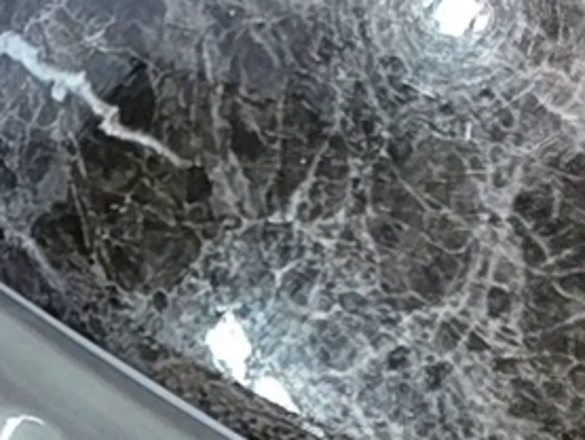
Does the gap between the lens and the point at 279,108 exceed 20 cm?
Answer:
No.
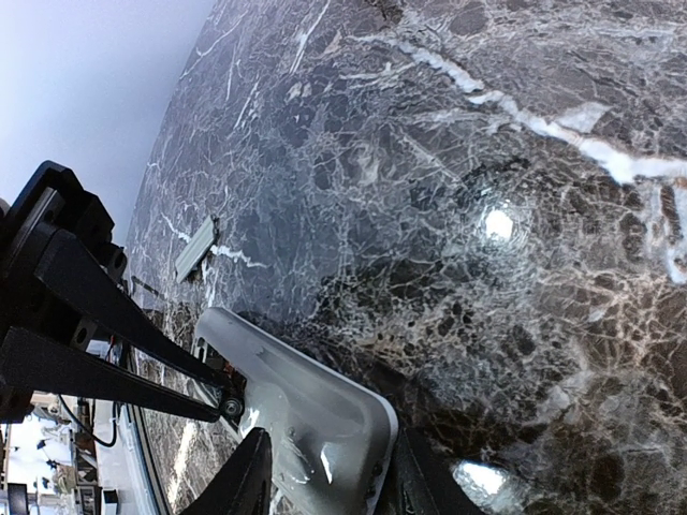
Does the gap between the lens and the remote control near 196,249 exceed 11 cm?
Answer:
Yes.
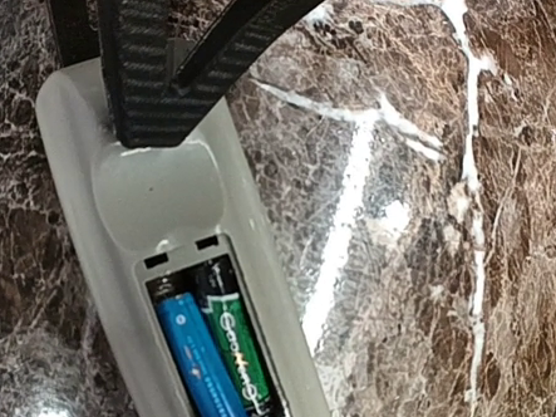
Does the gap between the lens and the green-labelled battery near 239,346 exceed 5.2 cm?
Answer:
Yes.
